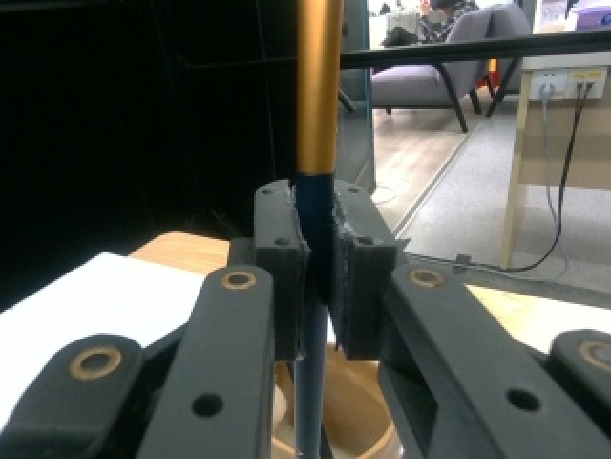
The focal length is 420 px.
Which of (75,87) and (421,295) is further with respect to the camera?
(75,87)

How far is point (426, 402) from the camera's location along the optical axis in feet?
0.238

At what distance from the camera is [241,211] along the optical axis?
4.912 feet

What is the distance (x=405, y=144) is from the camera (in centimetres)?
306.1

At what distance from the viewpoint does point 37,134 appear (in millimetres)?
1035

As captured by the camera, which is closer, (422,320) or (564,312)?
(422,320)

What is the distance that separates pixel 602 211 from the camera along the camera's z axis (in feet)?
6.214

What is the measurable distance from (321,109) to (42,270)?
1.240 meters

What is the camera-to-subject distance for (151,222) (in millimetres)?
1408

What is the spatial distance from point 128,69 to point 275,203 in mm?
1331

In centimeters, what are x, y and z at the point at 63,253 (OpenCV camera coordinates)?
(-69.0, 6.8, 113.9)

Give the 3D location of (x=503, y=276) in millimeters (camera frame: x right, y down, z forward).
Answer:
(723, 172, 1571)

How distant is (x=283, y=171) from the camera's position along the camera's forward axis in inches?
55.83

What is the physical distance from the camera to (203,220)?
150.6cm

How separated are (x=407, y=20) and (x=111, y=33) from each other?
2.631 meters

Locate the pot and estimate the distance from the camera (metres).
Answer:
(358, 410), 0.221 metres

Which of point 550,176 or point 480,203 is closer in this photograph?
point 550,176
